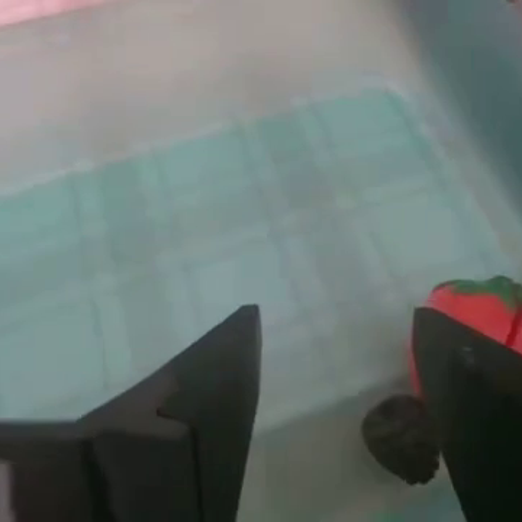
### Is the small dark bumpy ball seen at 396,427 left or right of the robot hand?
Right

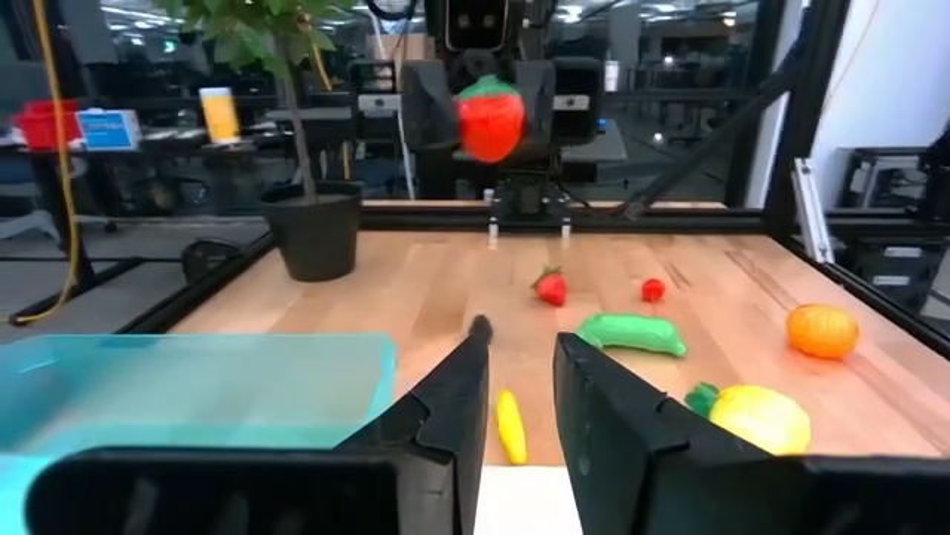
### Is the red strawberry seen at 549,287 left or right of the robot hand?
Right

